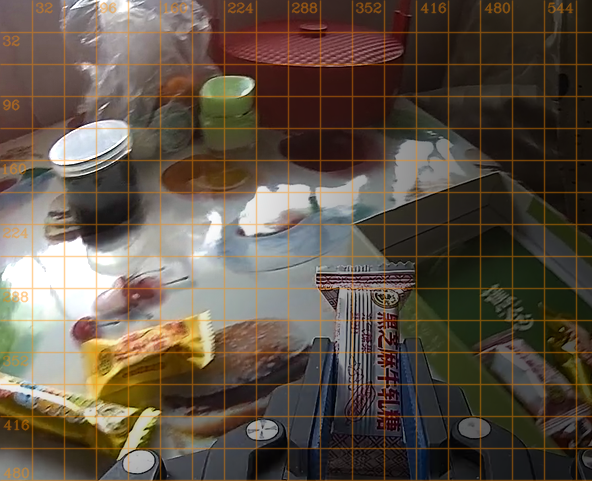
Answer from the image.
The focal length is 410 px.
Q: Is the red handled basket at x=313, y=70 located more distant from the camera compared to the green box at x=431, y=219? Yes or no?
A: yes
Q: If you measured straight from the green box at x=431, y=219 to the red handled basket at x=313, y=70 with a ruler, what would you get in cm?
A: 18.9
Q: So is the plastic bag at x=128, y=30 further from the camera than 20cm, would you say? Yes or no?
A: yes
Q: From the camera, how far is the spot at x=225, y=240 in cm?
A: 29.1
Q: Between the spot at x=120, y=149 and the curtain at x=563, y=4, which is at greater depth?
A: curtain at x=563, y=4
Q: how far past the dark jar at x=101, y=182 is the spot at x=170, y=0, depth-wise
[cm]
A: 4.8
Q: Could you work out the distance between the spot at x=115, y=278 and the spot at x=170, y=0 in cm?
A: 27.0
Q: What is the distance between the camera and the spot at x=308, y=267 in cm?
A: 27.0
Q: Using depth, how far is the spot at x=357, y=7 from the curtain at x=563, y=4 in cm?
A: 33.2
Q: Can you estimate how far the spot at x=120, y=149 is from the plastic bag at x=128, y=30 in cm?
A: 12.7
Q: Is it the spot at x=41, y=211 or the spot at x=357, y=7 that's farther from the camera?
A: spot at x=357, y=7
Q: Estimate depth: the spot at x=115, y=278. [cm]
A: 26.4
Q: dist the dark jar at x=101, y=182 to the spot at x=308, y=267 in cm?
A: 17.4
